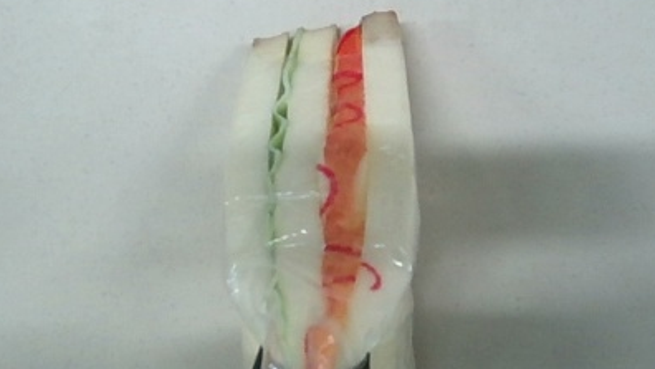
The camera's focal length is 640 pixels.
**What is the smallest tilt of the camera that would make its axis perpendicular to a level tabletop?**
12 deg.

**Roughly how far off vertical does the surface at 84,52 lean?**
90 deg.

